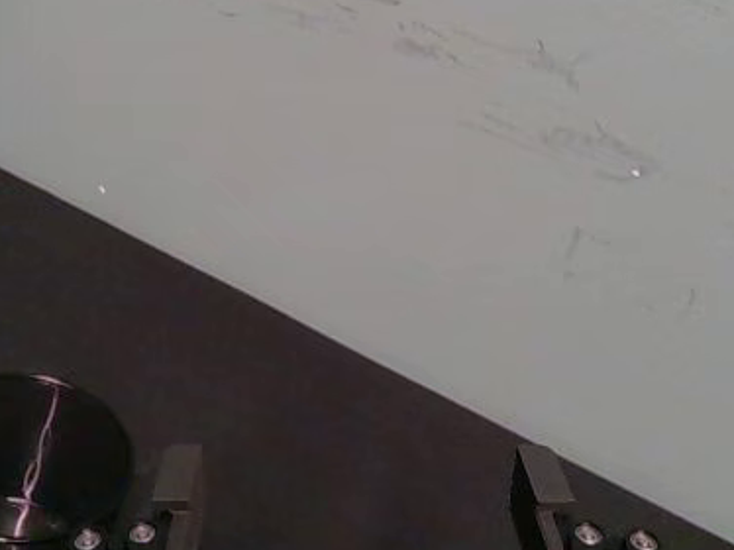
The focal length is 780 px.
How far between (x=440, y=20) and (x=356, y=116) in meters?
0.065

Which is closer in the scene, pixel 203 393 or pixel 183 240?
pixel 203 393

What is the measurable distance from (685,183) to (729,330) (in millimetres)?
80

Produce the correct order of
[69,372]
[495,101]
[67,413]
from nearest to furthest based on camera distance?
[67,413], [69,372], [495,101]

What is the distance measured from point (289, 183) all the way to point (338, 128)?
43 millimetres

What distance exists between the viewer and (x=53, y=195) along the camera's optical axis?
1.510 ft

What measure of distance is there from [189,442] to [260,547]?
0.058 metres

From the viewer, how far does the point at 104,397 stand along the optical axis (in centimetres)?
34.0

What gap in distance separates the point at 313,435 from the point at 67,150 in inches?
9.02

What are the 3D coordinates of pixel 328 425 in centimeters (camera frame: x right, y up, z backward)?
(-1.9, -7.4, -38.4)

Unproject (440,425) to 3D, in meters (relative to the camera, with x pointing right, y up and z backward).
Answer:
(0.039, -0.080, -0.419)

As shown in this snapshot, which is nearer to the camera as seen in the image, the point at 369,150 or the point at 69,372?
the point at 69,372

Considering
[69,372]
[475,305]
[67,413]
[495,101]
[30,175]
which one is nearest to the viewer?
[67,413]

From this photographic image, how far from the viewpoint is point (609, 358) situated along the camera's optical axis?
0.415m

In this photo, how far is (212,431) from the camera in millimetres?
349

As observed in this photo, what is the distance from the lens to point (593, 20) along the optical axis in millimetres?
353

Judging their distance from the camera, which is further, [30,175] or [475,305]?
[30,175]

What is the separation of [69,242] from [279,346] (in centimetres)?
13.2

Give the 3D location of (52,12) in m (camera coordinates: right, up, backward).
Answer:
(-0.178, 0.148, -0.421)

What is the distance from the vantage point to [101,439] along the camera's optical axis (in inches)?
10.13

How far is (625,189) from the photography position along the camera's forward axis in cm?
37.9

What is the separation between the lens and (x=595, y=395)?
426 millimetres

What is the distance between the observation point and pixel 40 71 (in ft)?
1.434
